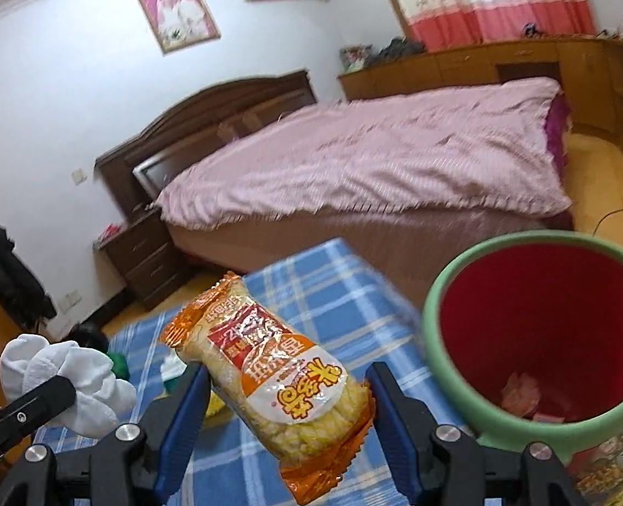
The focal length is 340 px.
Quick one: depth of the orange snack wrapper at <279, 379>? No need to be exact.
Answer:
10 cm or so.
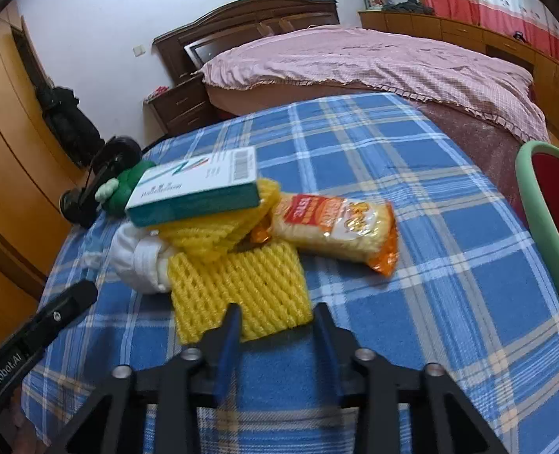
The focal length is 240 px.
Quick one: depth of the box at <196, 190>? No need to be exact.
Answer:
13 cm or so.
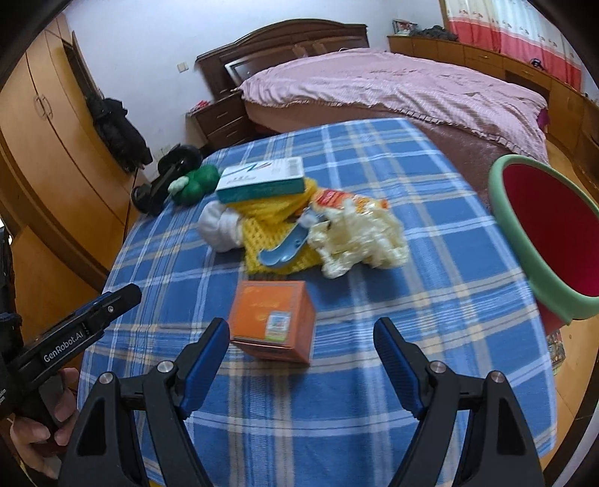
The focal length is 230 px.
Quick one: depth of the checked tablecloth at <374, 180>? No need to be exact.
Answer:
26 cm or so.
